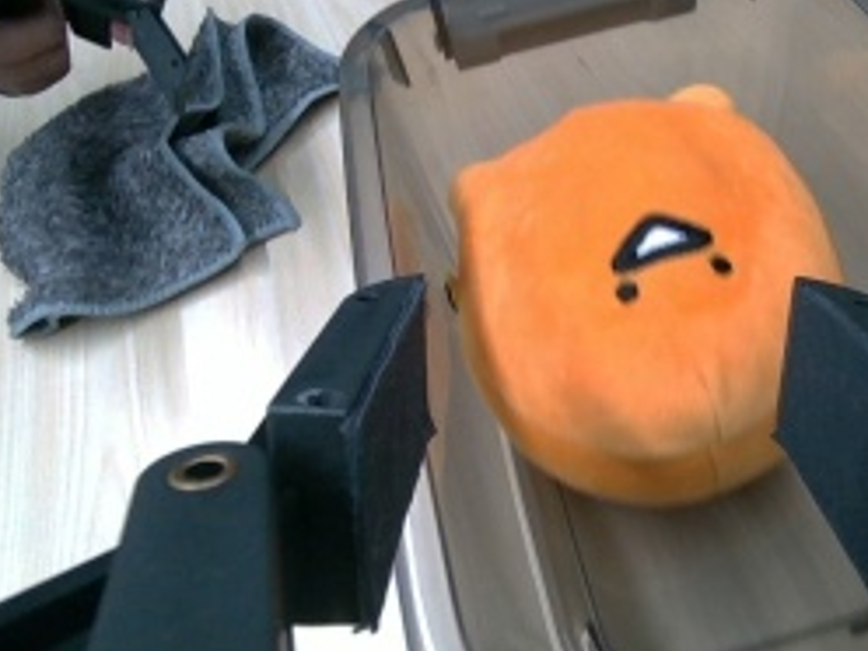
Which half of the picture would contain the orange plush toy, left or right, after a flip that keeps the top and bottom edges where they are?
Left

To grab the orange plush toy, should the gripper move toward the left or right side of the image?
Right

